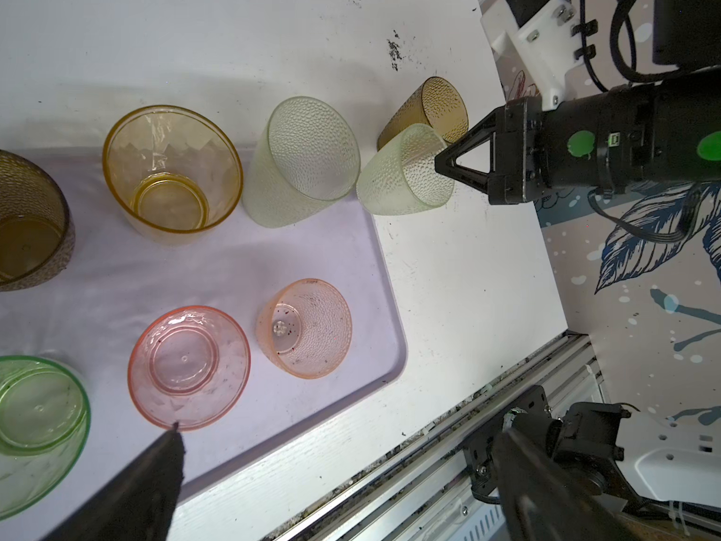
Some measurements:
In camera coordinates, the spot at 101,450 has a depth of 8.9in.
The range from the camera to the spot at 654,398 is 24.1in.
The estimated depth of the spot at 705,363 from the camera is 21.5in.
